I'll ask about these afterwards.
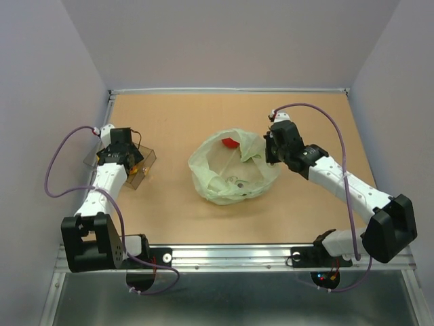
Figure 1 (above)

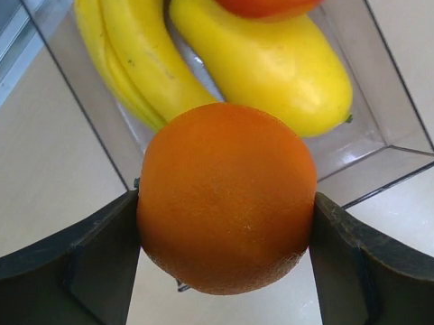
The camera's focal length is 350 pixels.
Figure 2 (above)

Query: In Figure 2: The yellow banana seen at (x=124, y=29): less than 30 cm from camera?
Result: Yes
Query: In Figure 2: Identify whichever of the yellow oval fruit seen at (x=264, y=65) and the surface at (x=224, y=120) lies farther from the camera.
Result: The yellow oval fruit seen at (x=264, y=65)
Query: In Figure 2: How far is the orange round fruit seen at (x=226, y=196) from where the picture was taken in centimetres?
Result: 11 cm
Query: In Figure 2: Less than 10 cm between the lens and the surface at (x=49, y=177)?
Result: No
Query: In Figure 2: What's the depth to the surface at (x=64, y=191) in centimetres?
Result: 26 cm
